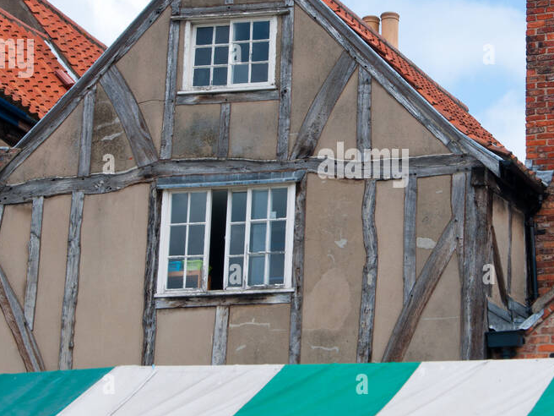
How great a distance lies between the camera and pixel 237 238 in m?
13.7

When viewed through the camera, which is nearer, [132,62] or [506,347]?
[506,347]

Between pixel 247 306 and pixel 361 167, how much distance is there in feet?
5.71

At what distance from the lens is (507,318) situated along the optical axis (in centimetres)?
1334

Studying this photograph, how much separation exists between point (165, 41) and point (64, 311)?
9.92 feet

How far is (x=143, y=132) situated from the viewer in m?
14.4

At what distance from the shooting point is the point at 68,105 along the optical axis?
48.3ft

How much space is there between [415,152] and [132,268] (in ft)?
9.92

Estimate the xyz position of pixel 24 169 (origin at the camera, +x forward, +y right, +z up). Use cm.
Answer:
(1461, -263, 40)

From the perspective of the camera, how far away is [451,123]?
526 inches

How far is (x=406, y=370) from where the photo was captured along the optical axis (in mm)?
8867

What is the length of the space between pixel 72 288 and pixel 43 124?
1.86 meters

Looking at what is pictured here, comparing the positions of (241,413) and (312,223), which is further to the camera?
(312,223)

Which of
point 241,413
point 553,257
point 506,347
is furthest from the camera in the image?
point 553,257

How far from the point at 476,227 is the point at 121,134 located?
3.90 meters

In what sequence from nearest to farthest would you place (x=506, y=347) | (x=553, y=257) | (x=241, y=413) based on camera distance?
(x=241, y=413)
(x=506, y=347)
(x=553, y=257)

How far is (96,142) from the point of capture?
1449cm

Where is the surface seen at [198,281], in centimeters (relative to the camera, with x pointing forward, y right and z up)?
(1364, -77, -72)

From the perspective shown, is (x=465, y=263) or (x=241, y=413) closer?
(x=241, y=413)

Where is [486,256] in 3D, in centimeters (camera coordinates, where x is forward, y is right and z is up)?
(1301, 198, -46)

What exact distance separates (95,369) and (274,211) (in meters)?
4.49

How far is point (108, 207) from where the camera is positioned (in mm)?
14188

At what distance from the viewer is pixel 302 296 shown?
43.5ft
